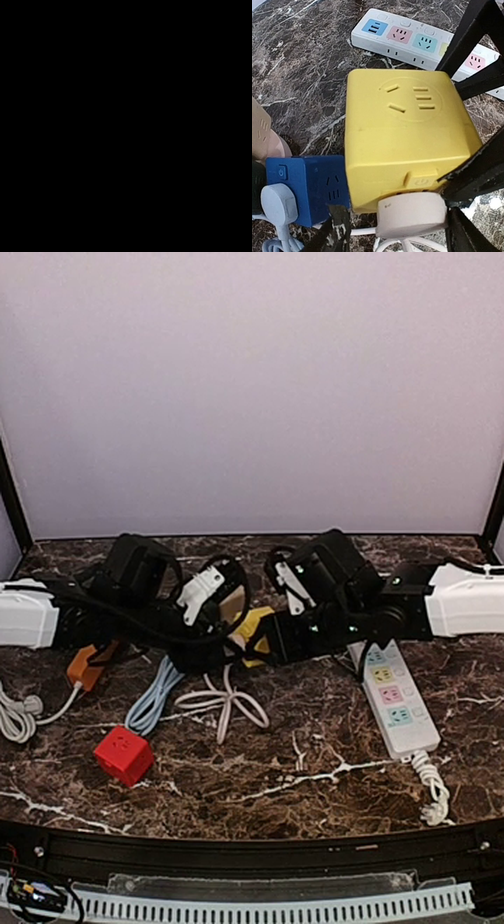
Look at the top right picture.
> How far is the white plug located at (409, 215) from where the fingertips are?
0.020 m
